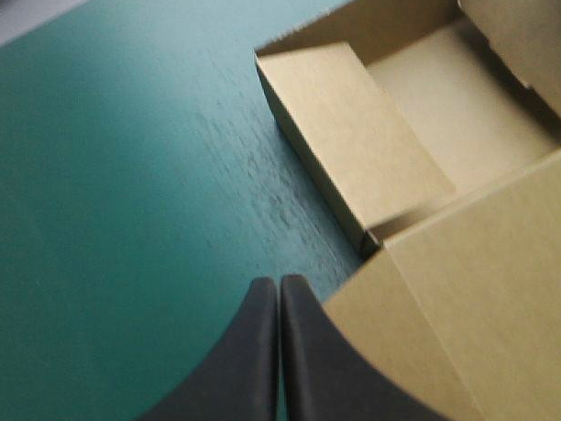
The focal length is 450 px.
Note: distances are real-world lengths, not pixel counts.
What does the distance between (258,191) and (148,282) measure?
0.14 metres

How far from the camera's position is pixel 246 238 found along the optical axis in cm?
44.1

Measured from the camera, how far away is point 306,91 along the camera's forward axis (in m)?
0.37

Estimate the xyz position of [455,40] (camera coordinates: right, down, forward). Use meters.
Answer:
(0.182, -0.177, 0.473)

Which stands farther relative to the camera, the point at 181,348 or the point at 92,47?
the point at 92,47

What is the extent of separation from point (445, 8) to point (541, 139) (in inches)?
6.26

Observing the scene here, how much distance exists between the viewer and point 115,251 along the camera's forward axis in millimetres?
456

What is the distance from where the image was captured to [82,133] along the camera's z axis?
507mm

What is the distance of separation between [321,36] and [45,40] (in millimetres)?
370

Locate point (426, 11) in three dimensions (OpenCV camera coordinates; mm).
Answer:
(143, -195, 442)

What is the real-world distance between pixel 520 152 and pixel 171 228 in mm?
339

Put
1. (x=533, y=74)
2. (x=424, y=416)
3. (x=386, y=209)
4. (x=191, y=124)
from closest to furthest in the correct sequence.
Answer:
(x=424, y=416)
(x=386, y=209)
(x=533, y=74)
(x=191, y=124)

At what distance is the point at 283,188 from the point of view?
452 mm

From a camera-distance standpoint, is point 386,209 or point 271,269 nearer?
point 386,209

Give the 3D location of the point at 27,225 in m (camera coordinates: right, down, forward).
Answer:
(-0.267, 0.015, 0.479)

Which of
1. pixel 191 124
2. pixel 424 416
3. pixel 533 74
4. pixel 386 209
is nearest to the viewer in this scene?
pixel 424 416

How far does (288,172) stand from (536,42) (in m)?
0.24

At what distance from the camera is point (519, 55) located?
0.41 metres

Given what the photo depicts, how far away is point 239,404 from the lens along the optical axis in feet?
0.22

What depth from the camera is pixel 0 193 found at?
0.50 m

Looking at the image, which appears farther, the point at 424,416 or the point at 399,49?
the point at 399,49

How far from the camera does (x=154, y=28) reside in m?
0.54

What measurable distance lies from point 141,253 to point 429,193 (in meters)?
0.28
